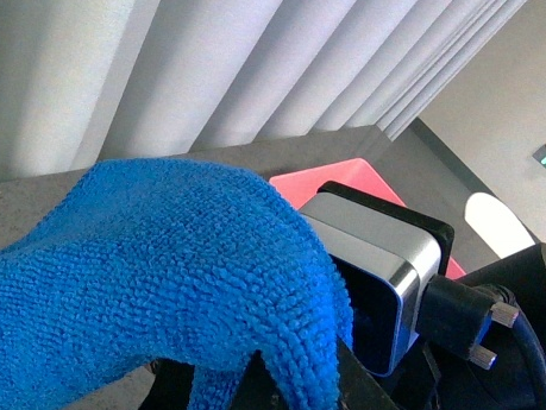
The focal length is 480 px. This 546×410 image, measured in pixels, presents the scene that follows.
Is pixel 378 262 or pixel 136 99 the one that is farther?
pixel 136 99

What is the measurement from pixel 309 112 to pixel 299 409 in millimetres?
874

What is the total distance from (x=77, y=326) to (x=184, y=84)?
544 mm

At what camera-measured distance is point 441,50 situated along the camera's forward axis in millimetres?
1155

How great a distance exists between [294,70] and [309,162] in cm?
22.5

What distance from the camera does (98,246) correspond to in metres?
0.10

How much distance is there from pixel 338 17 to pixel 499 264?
57.9 centimetres

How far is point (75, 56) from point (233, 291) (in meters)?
0.43

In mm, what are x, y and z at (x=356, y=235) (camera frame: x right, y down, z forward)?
(25, 10, 147)

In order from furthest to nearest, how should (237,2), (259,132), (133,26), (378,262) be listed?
(259,132)
(237,2)
(133,26)
(378,262)

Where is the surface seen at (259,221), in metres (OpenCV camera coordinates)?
(-0.003, 0.003, 0.096)

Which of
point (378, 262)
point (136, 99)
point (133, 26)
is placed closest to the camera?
point (378, 262)

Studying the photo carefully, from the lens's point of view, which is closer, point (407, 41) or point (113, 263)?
point (113, 263)

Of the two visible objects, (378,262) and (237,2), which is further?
(237,2)

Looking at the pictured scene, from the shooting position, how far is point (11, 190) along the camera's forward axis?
50.2 cm

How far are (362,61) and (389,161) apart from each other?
0.35m

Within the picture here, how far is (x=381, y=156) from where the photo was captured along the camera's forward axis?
114.4 cm

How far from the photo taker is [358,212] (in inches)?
6.19

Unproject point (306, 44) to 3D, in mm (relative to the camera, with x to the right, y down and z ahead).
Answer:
(47, -229, 703)

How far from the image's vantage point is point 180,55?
1.854 feet

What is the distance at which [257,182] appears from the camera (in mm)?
115

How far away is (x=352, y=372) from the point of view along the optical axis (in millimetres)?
80

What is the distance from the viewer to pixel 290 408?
7.0 cm
